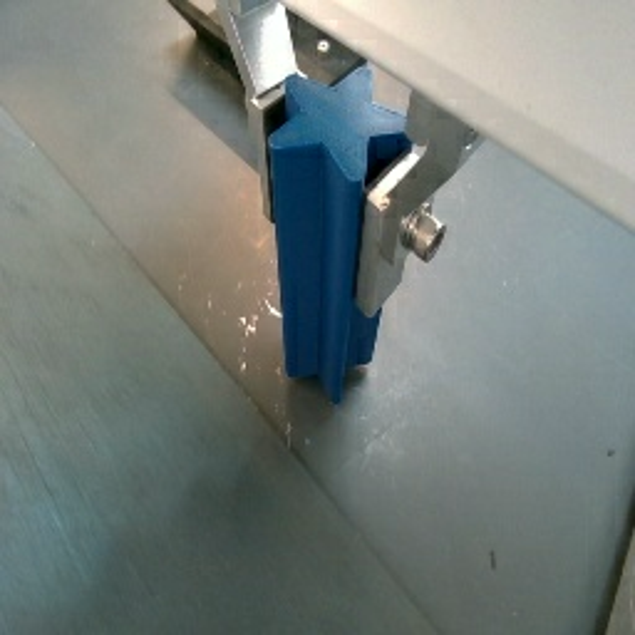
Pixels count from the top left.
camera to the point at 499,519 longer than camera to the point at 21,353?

yes

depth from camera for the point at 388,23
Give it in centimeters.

Its depth is about 7.7 cm.

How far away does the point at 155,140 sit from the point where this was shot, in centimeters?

Around 26.3 cm.

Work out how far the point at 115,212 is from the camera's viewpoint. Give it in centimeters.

Close to 23.5 cm.

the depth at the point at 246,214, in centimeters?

Depth: 23.9 cm.

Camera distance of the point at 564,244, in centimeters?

Roughly 24.0 cm.

